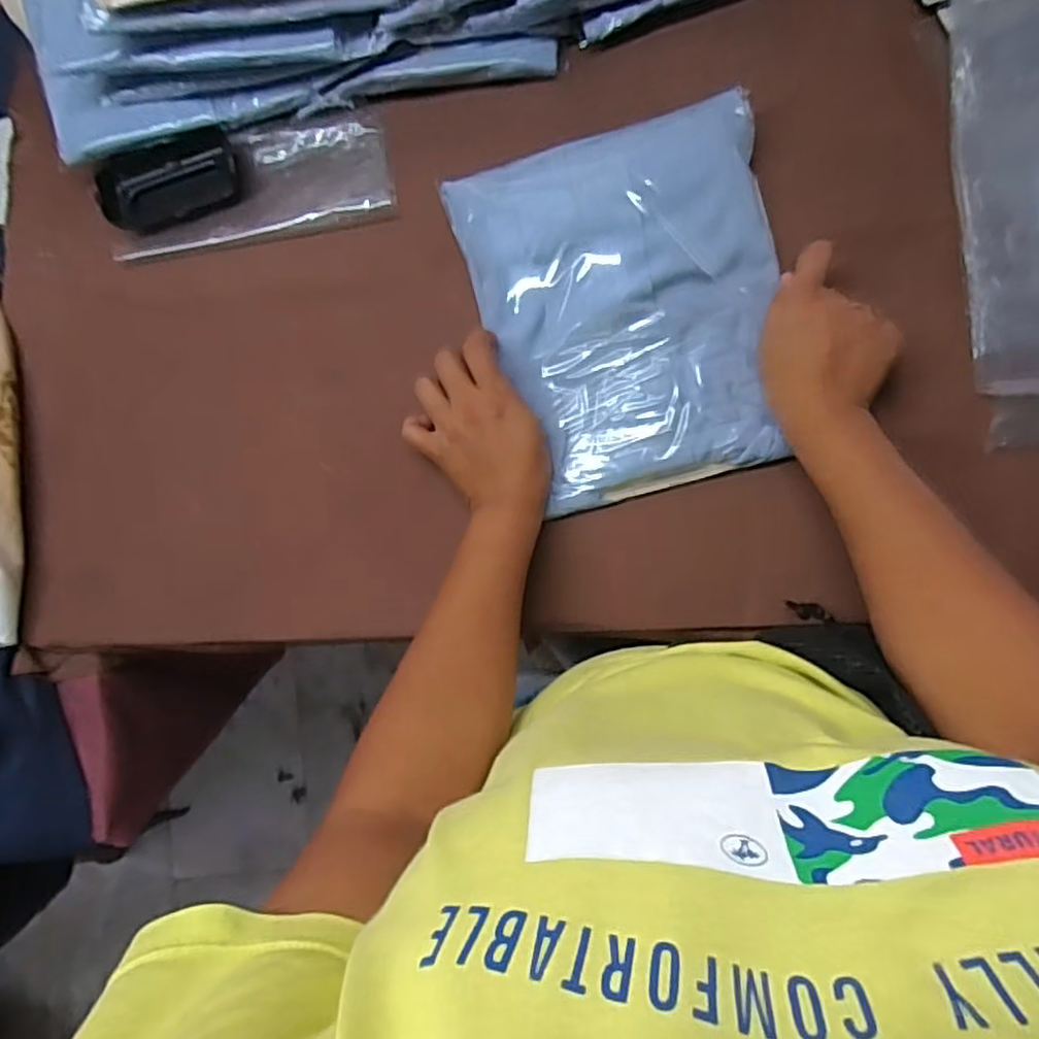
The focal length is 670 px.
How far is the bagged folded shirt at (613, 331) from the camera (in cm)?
46.4
